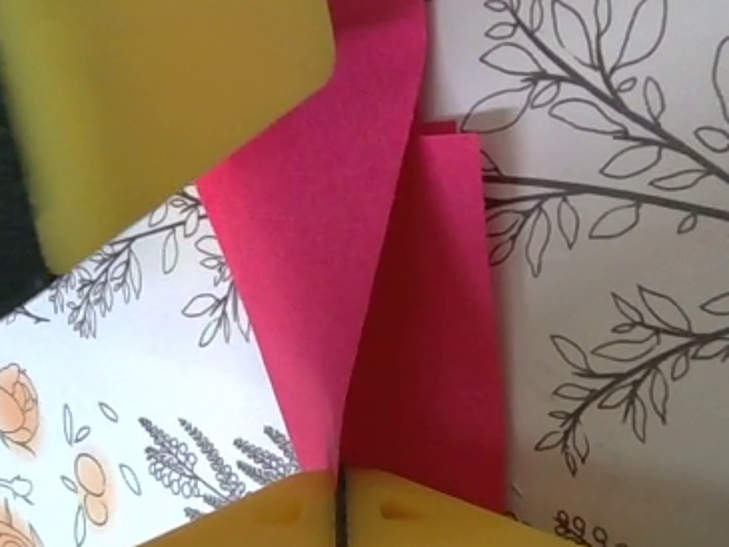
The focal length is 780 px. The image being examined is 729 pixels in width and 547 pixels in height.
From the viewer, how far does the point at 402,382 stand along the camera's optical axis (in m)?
0.096

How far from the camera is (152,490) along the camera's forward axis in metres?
0.134

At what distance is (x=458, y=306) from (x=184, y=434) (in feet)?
0.191

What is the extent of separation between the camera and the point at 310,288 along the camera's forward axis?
0.323 ft

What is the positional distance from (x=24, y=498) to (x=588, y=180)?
0.434 ft

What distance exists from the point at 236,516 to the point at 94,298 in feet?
0.228

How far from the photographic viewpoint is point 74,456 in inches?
5.76

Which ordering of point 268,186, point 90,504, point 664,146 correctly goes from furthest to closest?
point 90,504 → point 268,186 → point 664,146

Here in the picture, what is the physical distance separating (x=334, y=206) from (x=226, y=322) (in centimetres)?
3.3

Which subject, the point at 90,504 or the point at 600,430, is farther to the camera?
the point at 90,504

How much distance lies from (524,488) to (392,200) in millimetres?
37

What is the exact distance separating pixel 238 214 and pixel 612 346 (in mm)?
50

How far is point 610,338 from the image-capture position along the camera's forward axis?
85 mm

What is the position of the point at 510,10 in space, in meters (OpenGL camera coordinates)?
(0.016, 0.029, -0.085)

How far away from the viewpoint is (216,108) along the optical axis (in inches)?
2.46

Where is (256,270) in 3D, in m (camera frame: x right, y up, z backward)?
(-0.015, 0.001, -0.105)

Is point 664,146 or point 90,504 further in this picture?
point 90,504

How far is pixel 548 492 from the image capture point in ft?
0.301

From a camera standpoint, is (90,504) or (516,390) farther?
(90,504)

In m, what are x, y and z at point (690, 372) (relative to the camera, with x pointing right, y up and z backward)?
(0.033, -0.010, -0.081)

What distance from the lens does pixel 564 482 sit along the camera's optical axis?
0.296ft

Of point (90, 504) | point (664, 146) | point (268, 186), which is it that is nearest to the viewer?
point (664, 146)

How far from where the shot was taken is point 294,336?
102 millimetres
